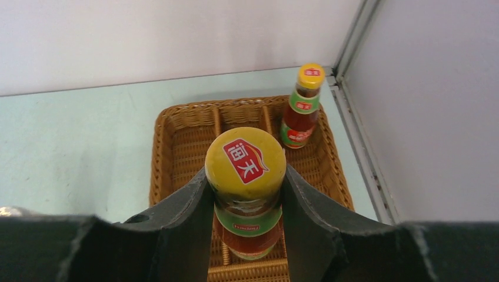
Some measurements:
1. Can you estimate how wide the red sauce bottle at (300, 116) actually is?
1.7 inches
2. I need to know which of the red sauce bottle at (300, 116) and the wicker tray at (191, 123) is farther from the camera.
the wicker tray
